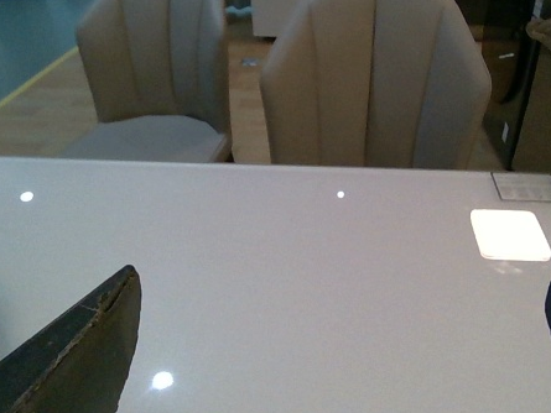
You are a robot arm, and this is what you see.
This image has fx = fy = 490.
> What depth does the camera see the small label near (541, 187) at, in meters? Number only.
0.741
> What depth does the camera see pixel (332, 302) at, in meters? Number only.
0.573
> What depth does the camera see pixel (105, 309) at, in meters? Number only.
0.087
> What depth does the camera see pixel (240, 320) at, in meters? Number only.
0.557
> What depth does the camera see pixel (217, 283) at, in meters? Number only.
0.606
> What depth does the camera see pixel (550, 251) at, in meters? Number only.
0.624
